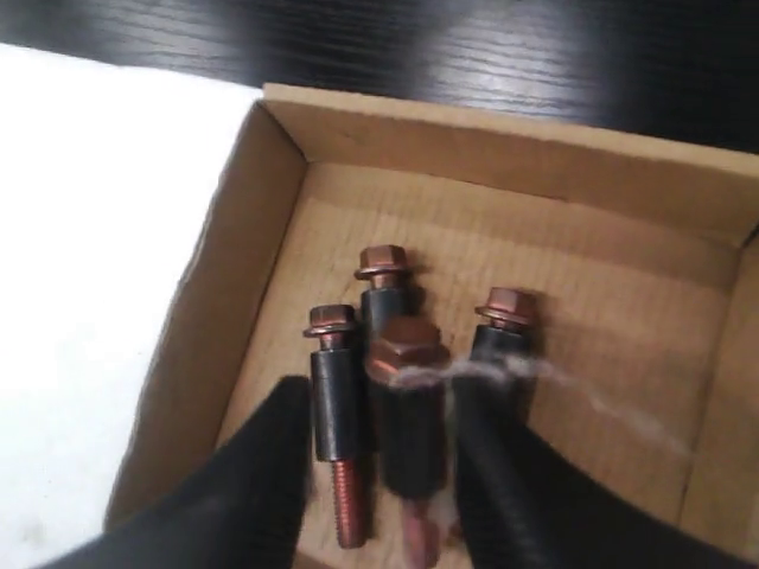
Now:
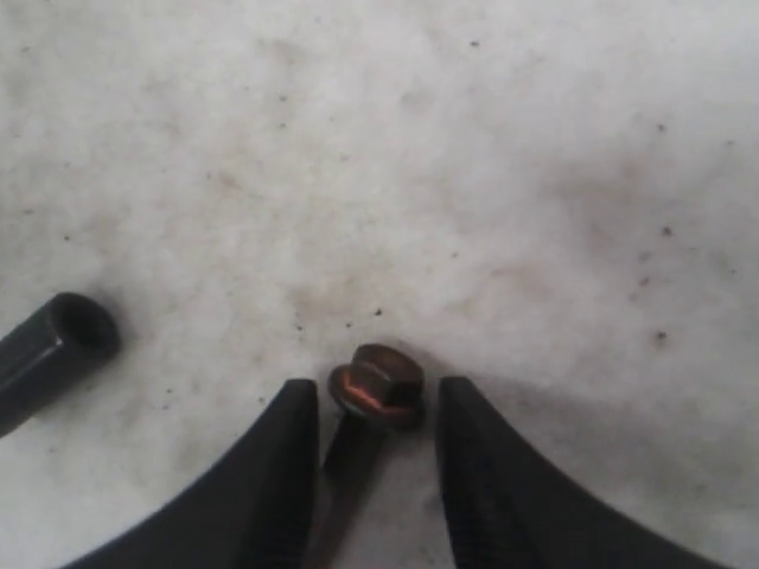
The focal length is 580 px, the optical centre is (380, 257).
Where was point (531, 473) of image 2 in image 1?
on the gripper
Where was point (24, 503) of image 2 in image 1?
out of view
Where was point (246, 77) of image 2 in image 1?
out of view
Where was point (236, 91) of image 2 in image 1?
out of view
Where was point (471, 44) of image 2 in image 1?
out of view
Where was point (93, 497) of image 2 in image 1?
out of view
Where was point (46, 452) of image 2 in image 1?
out of view
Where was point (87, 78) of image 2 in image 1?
out of view
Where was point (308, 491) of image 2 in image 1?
on the gripper
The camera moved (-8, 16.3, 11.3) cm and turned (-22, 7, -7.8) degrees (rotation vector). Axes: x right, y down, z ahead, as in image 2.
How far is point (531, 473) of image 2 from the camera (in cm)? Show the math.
Match in image 1: it moves with the camera, so can't triangulate
Depth ≈ 8.1 cm
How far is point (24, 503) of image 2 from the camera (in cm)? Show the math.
Match in image 1: out of view, so can't triangulate
Depth ≈ 14.4 cm
